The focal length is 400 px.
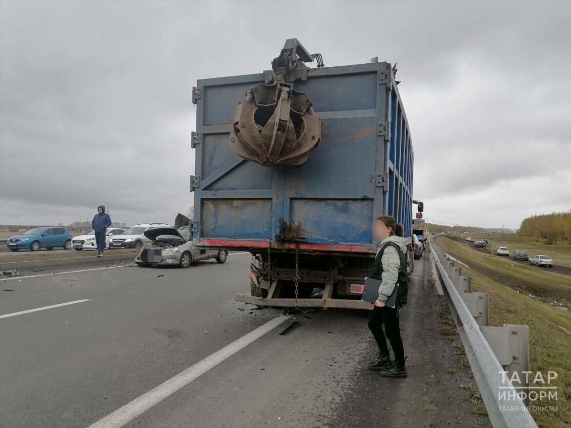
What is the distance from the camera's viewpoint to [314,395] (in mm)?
3713

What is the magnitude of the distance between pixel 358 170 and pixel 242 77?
2.37m

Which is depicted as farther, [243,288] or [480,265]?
[480,265]

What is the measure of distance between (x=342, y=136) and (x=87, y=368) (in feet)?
14.2

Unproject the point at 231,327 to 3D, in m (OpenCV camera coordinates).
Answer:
(-0.82, 1.74, 6.09)

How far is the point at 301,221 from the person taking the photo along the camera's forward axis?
5.87 metres

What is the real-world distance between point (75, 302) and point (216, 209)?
12.0 feet

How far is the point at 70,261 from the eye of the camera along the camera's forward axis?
14.1 meters

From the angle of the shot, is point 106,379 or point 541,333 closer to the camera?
point 106,379

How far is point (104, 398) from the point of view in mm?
3535

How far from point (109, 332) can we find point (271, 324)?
2.38 m

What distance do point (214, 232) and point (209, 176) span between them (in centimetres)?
91

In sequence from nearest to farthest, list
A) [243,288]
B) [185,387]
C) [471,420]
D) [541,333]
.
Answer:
1. [471,420]
2. [185,387]
3. [541,333]
4. [243,288]

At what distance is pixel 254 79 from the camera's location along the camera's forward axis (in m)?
6.15

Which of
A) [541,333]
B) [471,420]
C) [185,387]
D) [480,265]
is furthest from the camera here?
[480,265]

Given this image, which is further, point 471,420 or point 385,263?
point 385,263

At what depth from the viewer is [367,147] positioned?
564 cm

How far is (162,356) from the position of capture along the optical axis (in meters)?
4.73

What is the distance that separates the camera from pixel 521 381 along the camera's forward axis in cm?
282

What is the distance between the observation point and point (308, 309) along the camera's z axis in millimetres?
7191

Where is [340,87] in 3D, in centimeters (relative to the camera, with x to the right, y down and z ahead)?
(81, -185, 583)

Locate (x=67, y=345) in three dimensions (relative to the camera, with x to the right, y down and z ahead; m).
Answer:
(-2.77, 1.67, 5.05)

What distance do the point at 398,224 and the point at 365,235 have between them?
1.11 m
